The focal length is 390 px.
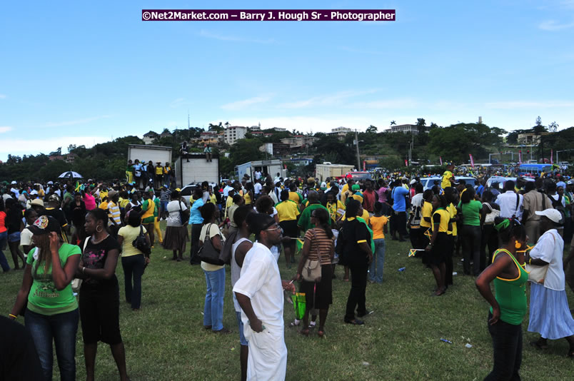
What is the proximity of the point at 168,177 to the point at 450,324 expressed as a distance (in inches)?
702

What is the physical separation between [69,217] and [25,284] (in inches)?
353

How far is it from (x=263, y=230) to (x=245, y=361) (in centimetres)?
171

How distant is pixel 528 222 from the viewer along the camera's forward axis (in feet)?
28.4

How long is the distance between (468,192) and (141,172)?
16409 millimetres

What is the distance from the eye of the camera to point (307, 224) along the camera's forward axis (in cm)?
826

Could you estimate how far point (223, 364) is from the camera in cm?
479

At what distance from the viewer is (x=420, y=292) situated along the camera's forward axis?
7.42 metres

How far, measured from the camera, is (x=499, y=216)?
848 centimetres

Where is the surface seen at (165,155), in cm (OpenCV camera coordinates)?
(-667, -191, 2158)

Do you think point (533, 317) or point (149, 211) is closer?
point (533, 317)

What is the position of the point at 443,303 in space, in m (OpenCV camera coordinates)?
(2.71, 1.96, 6.77)

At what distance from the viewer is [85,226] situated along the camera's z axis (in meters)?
4.11

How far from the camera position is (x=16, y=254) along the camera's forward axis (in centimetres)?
941

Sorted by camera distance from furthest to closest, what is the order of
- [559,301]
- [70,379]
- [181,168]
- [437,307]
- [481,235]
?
[181,168] → [481,235] → [437,307] → [559,301] → [70,379]

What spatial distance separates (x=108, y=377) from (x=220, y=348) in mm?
1365

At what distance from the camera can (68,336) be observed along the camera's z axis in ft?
11.8

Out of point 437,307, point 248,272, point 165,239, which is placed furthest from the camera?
point 165,239

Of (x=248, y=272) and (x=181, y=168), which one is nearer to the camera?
(x=248, y=272)

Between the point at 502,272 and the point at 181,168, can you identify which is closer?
the point at 502,272

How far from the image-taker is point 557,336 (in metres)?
4.80

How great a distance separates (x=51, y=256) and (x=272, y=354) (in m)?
2.16

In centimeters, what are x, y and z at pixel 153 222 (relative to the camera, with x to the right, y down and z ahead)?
(-378, 90, 1105)
